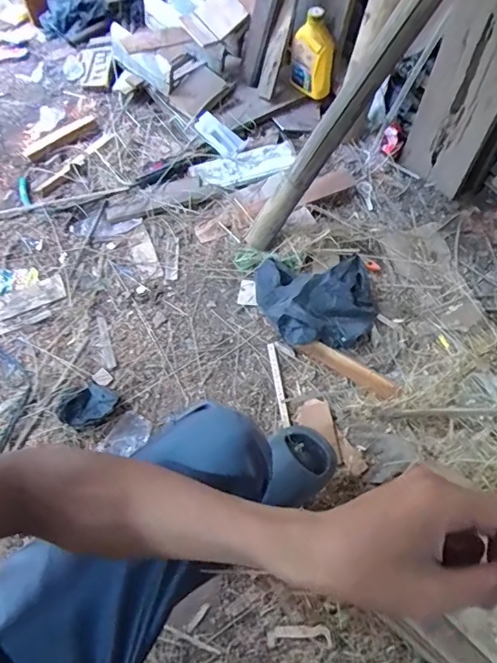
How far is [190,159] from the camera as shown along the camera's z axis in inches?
47.98

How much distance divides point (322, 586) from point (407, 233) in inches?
37.10

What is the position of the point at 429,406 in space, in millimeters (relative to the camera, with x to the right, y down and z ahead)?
(314, 130, 807)

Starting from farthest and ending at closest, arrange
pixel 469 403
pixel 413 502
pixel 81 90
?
1. pixel 81 90
2. pixel 469 403
3. pixel 413 502

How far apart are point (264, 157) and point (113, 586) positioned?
1062 mm

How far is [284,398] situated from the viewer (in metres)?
0.883

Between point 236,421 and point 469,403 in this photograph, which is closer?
point 236,421

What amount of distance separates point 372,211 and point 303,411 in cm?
53.6

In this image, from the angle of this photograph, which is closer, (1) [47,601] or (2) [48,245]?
(1) [47,601]

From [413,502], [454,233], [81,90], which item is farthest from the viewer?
[81,90]

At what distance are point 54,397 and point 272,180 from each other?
0.717 m

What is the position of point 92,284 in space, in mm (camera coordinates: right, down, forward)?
(-348, -105, 1037)

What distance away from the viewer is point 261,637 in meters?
0.713

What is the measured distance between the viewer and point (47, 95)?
135.3 cm

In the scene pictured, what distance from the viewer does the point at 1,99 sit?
1.316 metres

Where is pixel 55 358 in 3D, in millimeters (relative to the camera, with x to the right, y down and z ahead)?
(-396, 55, 954)

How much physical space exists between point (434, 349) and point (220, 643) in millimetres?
637

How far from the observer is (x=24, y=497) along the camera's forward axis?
0.328 m

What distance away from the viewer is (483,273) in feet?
3.310

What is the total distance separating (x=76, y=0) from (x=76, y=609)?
68.04 inches

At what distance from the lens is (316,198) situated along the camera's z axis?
43.86 inches

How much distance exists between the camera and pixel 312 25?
3.745ft
